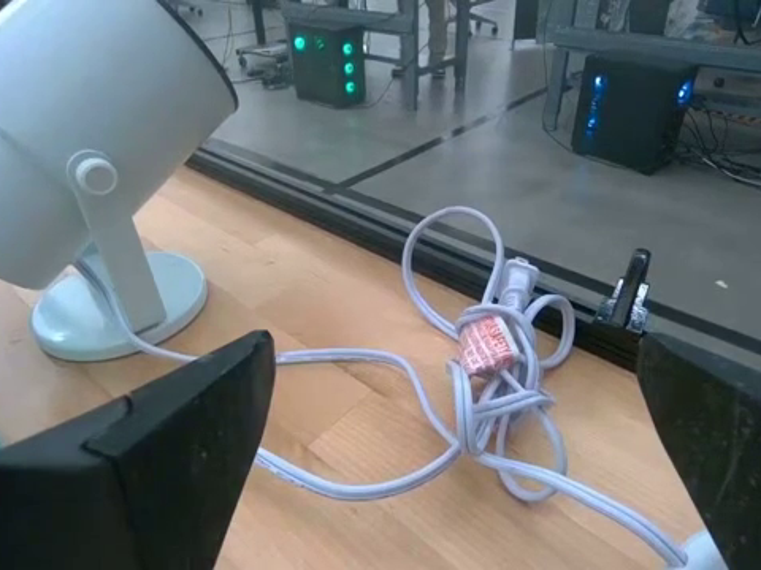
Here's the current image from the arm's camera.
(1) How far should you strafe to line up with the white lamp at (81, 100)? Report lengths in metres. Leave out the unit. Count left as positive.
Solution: 0.164
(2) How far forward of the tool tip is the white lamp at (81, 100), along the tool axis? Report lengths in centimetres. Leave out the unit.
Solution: 15.8
